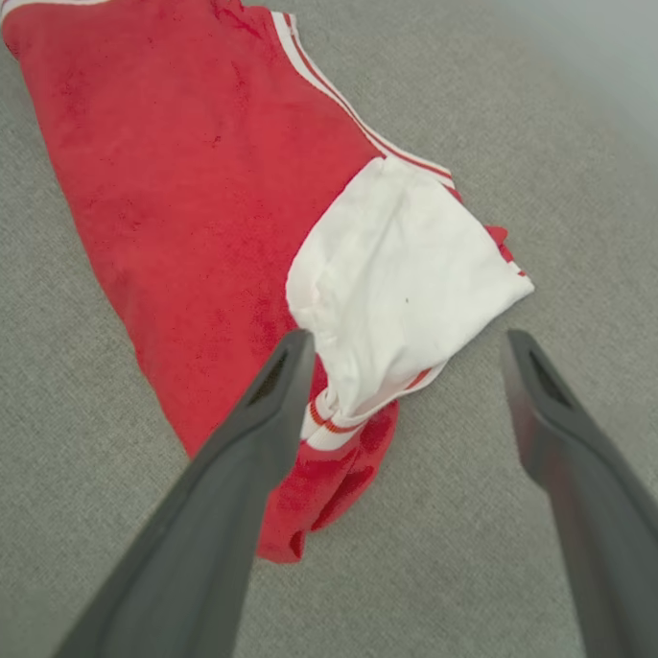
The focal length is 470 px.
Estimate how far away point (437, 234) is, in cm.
24.6
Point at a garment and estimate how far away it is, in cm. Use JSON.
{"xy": [259, 213], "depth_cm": 21.9}
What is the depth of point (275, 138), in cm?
23.6
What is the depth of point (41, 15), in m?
0.232
